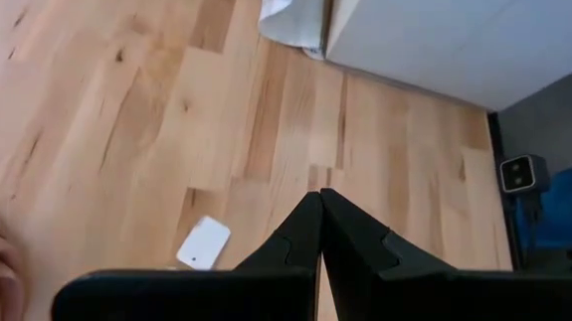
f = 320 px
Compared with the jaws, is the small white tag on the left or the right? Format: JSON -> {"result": "left"}
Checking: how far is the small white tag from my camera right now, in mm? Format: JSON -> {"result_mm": 326}
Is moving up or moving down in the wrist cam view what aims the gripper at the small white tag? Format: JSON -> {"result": "down"}
